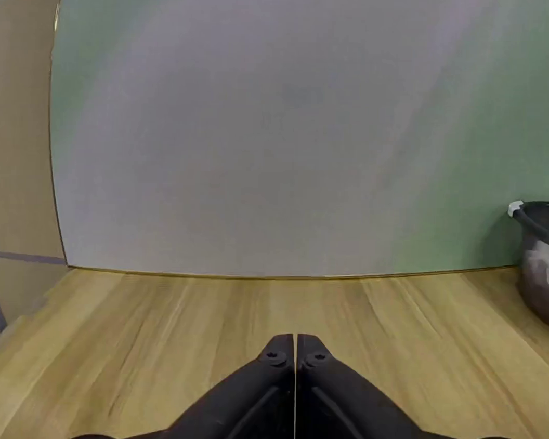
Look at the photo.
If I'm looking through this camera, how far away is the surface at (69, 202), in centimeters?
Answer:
I'd estimate 50.2 cm.
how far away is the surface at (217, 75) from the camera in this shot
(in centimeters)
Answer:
It's about 43.5 cm away.
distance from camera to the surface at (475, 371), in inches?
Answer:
Around 11.1 in.
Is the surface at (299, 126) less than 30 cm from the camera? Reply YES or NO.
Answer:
NO.
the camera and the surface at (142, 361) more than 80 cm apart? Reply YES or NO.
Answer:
NO.
